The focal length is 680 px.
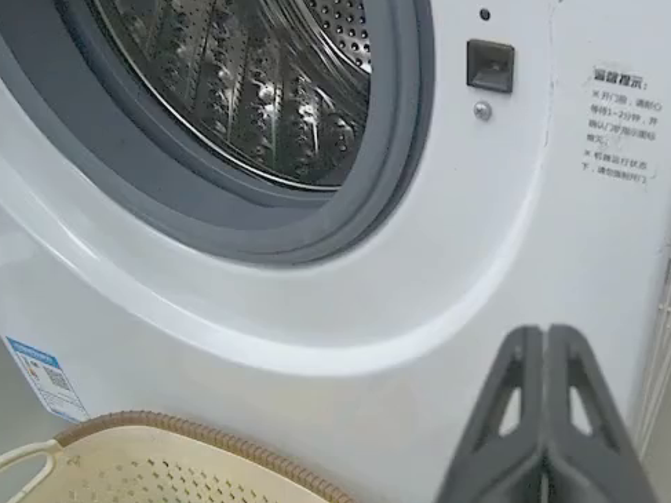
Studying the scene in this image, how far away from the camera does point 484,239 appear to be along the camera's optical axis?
36.1 cm

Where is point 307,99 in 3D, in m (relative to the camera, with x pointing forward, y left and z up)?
(0.668, 0.023, 0.139)

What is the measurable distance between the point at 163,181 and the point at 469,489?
497mm

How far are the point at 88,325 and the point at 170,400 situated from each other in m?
0.091

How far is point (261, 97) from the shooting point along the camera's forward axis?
0.658m

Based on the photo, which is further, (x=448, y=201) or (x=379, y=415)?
(x=379, y=415)

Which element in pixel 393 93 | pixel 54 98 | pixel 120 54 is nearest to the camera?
pixel 393 93

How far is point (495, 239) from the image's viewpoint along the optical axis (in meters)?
0.355

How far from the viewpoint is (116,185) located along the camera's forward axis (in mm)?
538

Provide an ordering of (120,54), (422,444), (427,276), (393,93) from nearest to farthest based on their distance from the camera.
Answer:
(393,93), (427,276), (422,444), (120,54)

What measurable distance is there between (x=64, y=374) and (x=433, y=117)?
1.724 feet

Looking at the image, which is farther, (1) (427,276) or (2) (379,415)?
(2) (379,415)

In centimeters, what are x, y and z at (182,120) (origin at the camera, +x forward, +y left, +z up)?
(60.2, 11.7, 10.3)

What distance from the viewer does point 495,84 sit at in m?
0.313

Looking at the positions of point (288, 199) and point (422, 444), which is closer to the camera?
point (422, 444)

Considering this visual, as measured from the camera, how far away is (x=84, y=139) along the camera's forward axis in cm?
53.8

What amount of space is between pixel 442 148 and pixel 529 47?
75mm

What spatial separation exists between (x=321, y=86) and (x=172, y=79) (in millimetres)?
129

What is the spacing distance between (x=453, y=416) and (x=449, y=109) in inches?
7.94

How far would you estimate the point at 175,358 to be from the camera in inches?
23.30

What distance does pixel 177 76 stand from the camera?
61.9cm

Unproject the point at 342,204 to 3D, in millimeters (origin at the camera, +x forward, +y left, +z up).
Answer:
(410, -5, 27)

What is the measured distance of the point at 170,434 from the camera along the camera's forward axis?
24.40 inches
